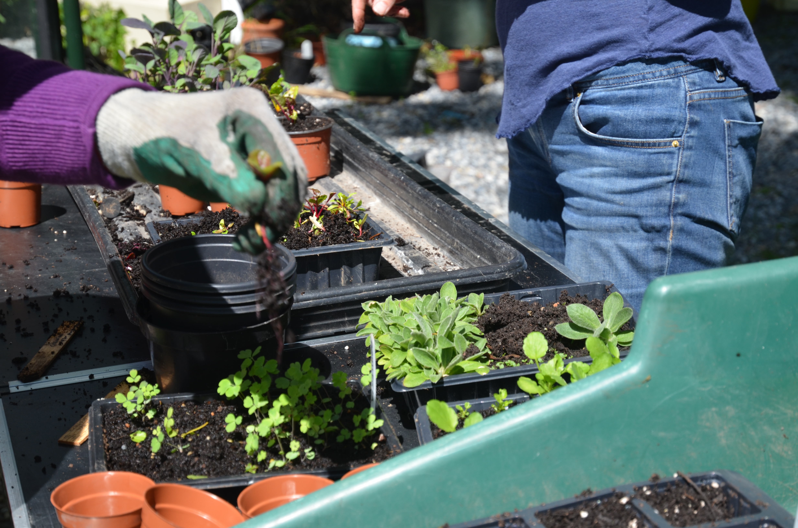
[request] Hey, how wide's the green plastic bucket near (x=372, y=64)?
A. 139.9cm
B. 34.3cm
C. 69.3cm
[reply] B
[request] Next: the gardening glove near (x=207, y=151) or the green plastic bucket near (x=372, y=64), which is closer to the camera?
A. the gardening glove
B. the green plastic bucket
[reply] A
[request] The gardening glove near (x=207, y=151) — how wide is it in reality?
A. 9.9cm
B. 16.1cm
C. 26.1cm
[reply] A
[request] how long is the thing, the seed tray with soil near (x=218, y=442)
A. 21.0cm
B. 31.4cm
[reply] B
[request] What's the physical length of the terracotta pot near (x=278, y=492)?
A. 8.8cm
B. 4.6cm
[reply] A
